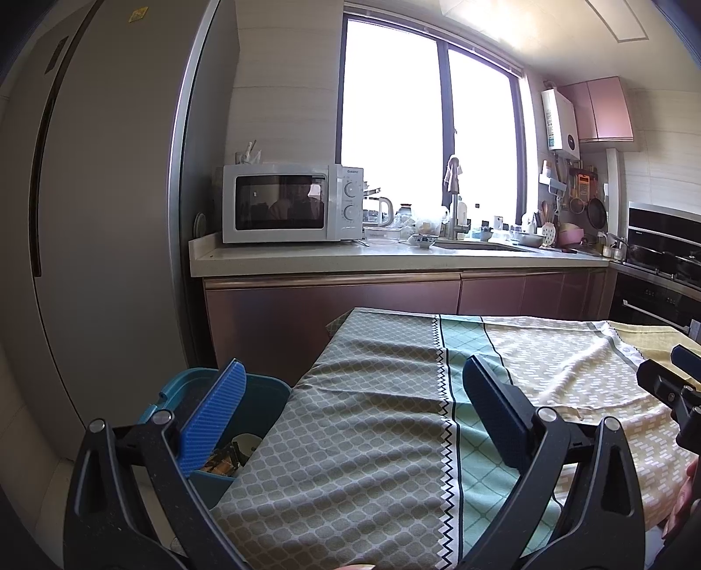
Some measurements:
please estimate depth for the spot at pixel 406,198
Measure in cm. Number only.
139.2

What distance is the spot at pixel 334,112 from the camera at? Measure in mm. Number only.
1079

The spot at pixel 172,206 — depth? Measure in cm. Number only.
45.9

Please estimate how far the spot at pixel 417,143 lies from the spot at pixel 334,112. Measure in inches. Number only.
20.7

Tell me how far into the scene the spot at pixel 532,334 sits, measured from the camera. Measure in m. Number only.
0.413

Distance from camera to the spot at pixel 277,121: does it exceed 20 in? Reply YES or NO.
YES.

